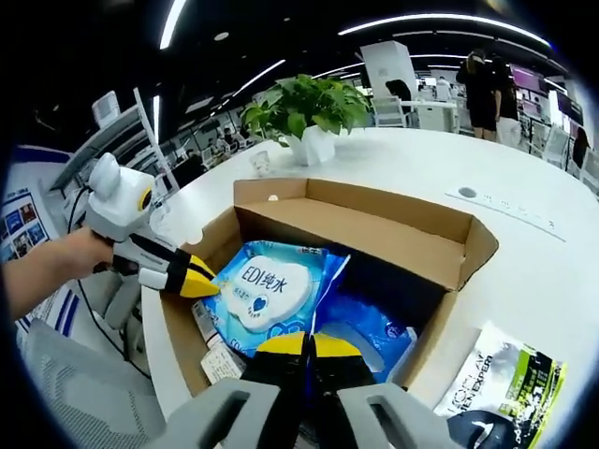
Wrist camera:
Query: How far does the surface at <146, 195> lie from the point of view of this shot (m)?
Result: 0.148
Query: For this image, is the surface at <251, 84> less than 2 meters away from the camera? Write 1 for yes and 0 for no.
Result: 0
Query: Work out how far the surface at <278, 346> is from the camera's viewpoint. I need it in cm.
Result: 8.7
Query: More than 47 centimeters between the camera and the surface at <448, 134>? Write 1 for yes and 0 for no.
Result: 1
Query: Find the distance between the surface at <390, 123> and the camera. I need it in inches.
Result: 97.0
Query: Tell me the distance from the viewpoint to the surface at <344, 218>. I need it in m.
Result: 0.251
